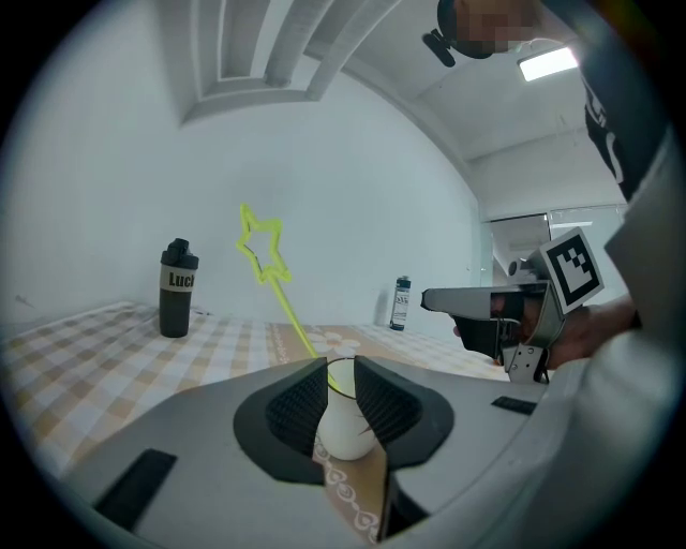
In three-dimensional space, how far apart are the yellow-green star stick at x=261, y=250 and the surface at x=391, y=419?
589 mm
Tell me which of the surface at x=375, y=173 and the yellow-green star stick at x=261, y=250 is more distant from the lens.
the surface at x=375, y=173
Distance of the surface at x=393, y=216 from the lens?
866 mm
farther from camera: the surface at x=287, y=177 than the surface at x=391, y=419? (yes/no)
yes
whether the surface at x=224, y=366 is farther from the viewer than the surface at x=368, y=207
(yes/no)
no
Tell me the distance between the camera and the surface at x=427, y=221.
1045 mm
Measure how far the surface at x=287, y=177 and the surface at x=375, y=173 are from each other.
494 mm
